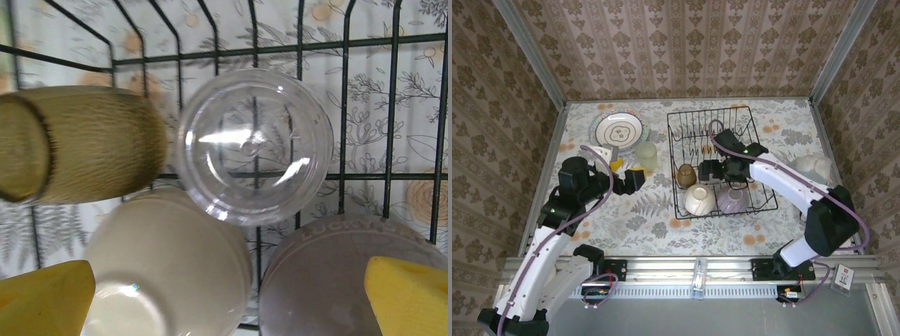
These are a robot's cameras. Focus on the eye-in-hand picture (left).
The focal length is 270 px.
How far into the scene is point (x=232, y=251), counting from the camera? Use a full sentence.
The distance between the lens and point (x=232, y=251) is 15.9 centimeters.

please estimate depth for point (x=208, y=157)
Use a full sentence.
Point (x=208, y=157) has a depth from the camera of 9.9 centimeters.

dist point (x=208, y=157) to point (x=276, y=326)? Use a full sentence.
Between point (x=208, y=157) and point (x=276, y=326), the distance is 9.3 centimeters.

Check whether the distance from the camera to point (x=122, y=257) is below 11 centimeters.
no

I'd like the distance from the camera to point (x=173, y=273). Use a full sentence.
The camera is separated from point (x=173, y=273) by 13.6 centimeters.

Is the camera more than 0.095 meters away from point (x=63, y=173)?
yes

